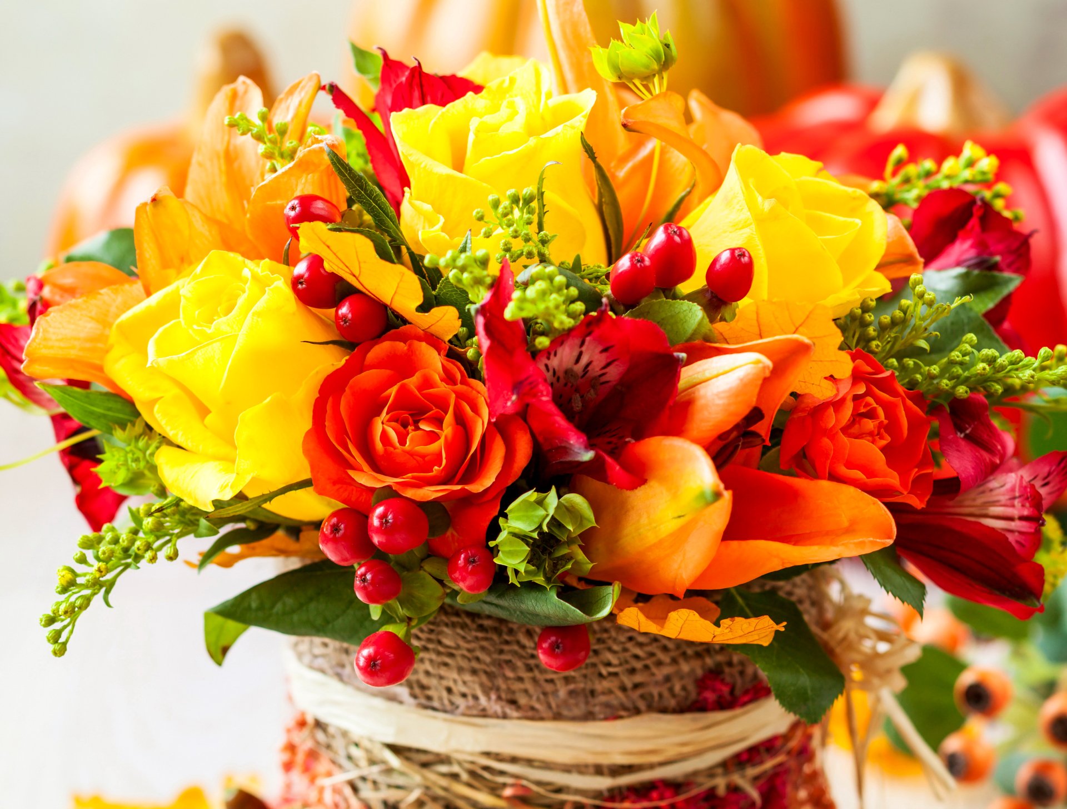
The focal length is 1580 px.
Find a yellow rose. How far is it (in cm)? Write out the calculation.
Pixel: (227, 381)
Opposite edges: (202, 262), (272, 509)
Apparent size = √((272 − 202)² + (509 − 262)²) = 257 px
True size ≈ 5.7 cm
Depth = focal length × true size / apparent size = 1580 × 5.7 / 257 = 35.0 cm
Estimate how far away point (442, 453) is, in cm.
33.6
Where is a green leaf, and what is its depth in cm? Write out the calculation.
Pixel: (304, 604)
Opposite edges: (208, 610), (383, 621)
Apparent size = √((383 − 208)² + (621 − 610)²) = 175 px
True size ≈ 4.3 cm
Depth = focal length × true size / apparent size = 1580 × 4.3 / 175 = 38.8 cm
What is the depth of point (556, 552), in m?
0.34
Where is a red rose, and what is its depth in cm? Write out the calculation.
Pixel: (413, 435)
Opposite edges: (323, 381), (505, 488)
Apparent size = √((505 − 323)² + (488 − 381)²) = 211 px
True size ≈ 4.6 cm
Depth = focal length × true size / apparent size = 1580 × 4.6 / 211 = 34.4 cm
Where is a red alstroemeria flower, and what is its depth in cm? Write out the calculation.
Pixel: (579, 385)
Opposite edges: (475, 323), (652, 422)
Apparent size = √((652 − 475)² + (422 − 323)²) = 203 px
True size ≈ 4.3 cm
Depth = focal length × true size / apparent size = 1580 × 4.3 / 203 = 33.5 cm
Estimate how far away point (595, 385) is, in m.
0.34
